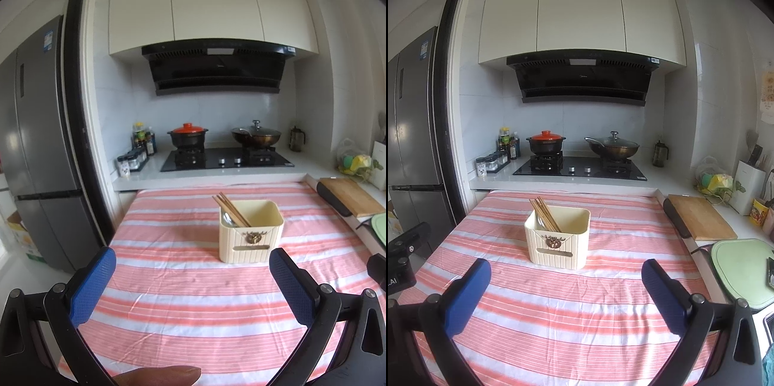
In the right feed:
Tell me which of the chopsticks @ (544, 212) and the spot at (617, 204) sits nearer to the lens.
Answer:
the chopsticks @ (544, 212)
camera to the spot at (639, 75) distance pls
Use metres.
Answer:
approximately 0.967 m
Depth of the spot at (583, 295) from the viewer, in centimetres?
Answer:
approximately 38.7 cm
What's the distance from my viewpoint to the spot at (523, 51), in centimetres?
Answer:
approximately 76.9 cm
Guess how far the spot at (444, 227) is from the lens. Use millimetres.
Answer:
approximately 971 mm
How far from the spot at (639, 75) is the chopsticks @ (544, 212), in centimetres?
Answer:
approximately 105.9 cm
